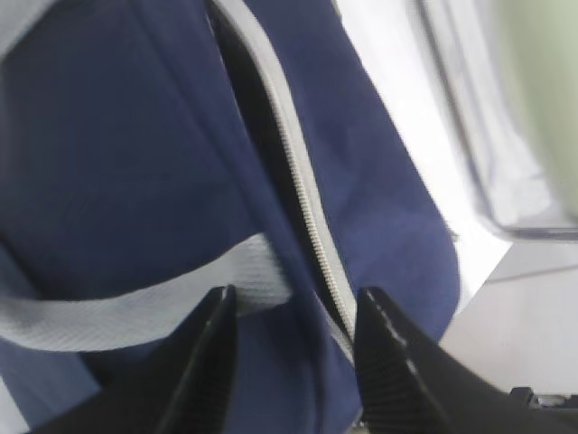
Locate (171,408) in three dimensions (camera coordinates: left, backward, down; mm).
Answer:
(17, -66, 30)

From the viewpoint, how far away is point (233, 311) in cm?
11.0

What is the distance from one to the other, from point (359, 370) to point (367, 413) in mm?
10

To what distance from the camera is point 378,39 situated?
456 millimetres

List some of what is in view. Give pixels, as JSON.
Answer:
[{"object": "zipper", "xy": [312, 234]}, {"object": "grey handle strap", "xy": [125, 308]}]

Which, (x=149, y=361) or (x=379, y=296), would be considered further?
(x=379, y=296)

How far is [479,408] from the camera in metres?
0.07

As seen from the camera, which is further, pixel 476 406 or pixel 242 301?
pixel 242 301

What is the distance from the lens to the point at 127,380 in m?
0.07

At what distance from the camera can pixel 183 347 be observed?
3.34 inches

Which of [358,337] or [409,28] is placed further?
[409,28]

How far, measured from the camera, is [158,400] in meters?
0.07

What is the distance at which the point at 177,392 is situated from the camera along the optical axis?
70 mm

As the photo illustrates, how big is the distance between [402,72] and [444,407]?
0.45 meters

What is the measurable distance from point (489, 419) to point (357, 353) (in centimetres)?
5.4

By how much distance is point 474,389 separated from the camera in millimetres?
73

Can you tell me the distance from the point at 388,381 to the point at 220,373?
3.6cm

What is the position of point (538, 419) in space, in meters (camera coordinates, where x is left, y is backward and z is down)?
(-0.036, -0.064, 0.031)
